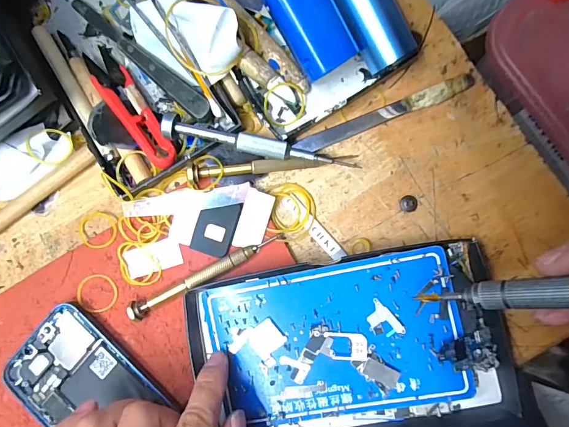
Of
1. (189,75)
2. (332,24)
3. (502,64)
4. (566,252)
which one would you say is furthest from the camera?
(502,64)

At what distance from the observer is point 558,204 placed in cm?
24.2

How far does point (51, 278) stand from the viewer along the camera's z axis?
25.9 cm

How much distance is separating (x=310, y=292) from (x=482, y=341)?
0.103 m

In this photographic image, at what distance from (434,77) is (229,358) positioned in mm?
223

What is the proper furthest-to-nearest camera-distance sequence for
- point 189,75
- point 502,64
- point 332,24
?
point 502,64 → point 189,75 → point 332,24

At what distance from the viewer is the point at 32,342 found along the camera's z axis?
0.811ft

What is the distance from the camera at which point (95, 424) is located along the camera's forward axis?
0.191 m

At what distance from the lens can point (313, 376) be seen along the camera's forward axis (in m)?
0.231

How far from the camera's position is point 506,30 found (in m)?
0.281

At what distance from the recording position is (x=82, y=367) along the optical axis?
0.806ft

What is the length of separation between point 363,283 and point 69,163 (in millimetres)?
212

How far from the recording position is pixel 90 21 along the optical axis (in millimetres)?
267

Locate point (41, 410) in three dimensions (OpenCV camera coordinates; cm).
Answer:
(-16.3, 13.2, 24.6)

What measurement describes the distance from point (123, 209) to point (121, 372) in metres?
0.109

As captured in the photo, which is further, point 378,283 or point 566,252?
point 378,283

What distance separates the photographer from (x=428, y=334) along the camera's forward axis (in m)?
0.226

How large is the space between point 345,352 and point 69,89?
0.822 ft

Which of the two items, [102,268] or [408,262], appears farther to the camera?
[102,268]

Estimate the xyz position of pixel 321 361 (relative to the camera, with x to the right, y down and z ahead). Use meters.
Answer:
(0.023, 0.090, 0.231)

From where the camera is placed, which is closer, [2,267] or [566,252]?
[566,252]

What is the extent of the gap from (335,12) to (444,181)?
0.124m

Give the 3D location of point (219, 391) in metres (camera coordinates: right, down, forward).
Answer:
(-0.037, 0.100, 0.211)
